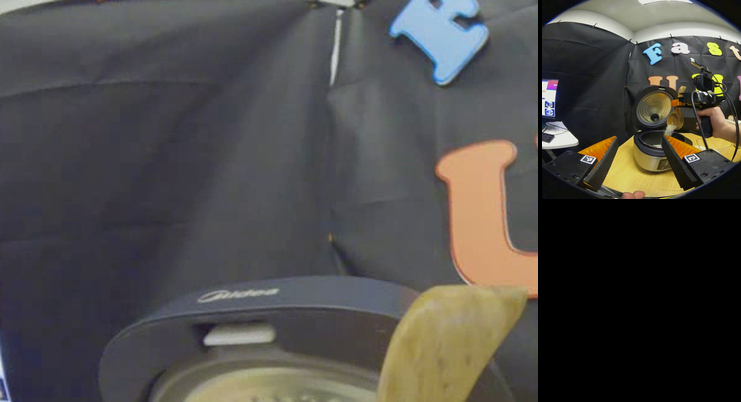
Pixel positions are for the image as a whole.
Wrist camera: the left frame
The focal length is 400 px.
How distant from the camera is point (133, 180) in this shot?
87.9 cm

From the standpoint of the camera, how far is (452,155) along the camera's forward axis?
2.260 ft

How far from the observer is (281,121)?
99.2 cm

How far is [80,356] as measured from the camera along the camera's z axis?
89.8 centimetres

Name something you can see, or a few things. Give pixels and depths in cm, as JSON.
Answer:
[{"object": "spoon handle", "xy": [433, 398], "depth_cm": 7.8}]

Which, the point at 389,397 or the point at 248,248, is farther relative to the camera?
the point at 248,248

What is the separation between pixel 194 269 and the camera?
0.842 m

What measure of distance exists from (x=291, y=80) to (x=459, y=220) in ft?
2.067

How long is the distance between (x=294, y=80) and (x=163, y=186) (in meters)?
0.453

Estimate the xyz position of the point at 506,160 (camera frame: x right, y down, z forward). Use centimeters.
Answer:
(38.1, -9.7, 58.7)

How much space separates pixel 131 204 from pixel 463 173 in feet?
2.262

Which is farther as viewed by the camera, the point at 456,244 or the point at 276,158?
the point at 276,158

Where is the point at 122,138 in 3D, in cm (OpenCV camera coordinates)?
(-35.2, -18.4, 90.3)

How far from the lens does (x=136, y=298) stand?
85.4 cm

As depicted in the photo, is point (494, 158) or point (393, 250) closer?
point (494, 158)

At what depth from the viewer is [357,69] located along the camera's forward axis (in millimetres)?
1008

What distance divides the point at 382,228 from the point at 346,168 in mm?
204

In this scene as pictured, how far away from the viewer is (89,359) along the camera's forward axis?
88.6cm
